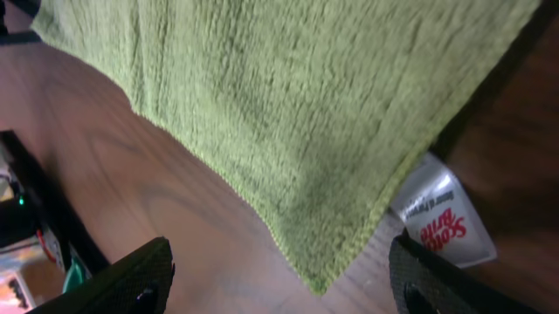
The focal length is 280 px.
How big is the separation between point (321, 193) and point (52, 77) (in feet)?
0.990

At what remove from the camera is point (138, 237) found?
0.245m

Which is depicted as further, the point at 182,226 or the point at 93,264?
the point at 93,264

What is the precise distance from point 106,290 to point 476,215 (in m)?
0.095

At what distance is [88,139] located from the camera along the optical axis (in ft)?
0.840

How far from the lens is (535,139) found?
0.217 ft

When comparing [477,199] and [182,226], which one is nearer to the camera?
[477,199]

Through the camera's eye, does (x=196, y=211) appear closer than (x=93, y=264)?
Yes

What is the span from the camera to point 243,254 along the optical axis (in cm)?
15.3

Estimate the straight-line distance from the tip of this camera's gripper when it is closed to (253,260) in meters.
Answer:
0.058

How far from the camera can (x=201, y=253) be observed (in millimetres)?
181

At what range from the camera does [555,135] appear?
0.064 meters

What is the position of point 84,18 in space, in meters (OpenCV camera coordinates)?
(-0.131, -0.094, 0.191)

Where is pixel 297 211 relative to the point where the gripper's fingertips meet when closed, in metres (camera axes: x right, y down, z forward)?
(0.008, -0.014, 0.012)

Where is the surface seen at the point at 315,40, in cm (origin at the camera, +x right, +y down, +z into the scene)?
(1.3, -3.8, 9.3)

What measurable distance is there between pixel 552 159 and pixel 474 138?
1.6 centimetres

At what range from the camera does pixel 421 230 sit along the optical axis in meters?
0.088

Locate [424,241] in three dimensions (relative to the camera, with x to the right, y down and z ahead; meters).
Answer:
(0.046, 0.027, 0.088)

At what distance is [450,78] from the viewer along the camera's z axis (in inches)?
2.88

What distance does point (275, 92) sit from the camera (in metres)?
0.110

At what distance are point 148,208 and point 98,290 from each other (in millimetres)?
165

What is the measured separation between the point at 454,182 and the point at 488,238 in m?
0.018

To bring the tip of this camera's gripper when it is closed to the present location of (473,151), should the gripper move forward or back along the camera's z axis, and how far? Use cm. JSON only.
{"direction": "back", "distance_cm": 2.0}

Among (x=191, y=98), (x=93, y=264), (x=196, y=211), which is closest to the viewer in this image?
(x=191, y=98)

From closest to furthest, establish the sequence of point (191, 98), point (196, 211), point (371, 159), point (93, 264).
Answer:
point (371, 159) → point (191, 98) → point (196, 211) → point (93, 264)

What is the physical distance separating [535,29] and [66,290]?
1.484ft

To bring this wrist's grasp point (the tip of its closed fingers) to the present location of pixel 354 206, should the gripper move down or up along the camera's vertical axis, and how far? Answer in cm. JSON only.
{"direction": "up", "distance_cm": 1.9}
